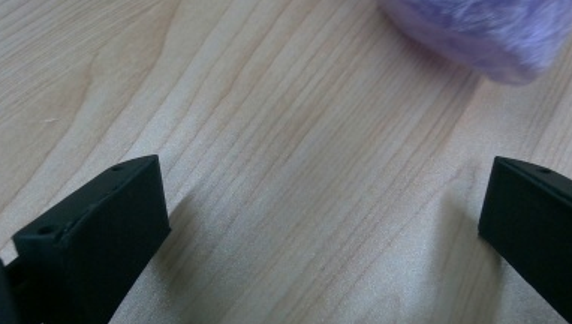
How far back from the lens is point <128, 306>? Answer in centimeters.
8.9 centimeters
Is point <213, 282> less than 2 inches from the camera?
No
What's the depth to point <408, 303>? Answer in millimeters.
87 millimeters
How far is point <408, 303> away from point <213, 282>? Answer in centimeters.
5.4 centimeters
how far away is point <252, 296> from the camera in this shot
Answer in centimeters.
8.9 centimeters
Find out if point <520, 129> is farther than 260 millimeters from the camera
No
